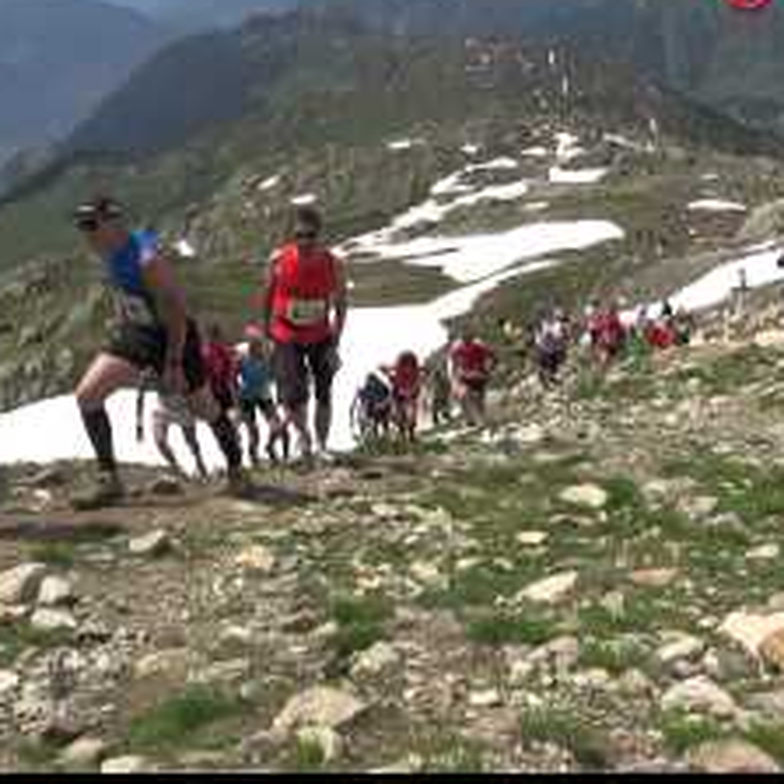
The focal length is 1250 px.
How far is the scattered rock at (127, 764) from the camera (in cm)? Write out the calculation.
Endpoints: (99, 766), (148, 763)
Physical span ≈ 26.6 cm
Span in the image = √((148 − 99)² + (766 − 763)²) = 49 px
Depth = focal length × physical span ÷ span in the image = 1250 × 26.6 ÷ 49 = 678.6 cm
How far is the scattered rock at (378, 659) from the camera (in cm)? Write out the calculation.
Endpoints: (350, 674), (398, 647)
Physical span ≈ 36.0 cm
Span in the image = √((398 − 350)² + (674 − 647)²) = 55 px
Depth = focal length × physical span ÷ span in the image = 1250 × 36.0 ÷ 55 = 818.2 cm
